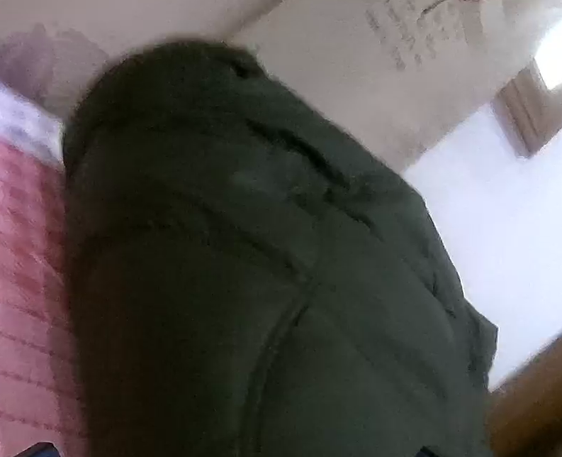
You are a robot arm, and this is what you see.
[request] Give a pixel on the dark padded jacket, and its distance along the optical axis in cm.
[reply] column 260, row 290, 19.5 centimeters
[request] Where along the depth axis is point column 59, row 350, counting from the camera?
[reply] Roughly 22.3 centimeters.
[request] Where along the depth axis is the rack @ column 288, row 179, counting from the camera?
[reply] I can't see the rack here.
